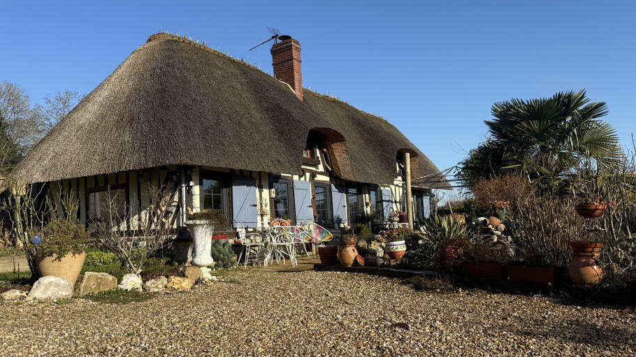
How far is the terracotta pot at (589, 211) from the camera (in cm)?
487.9
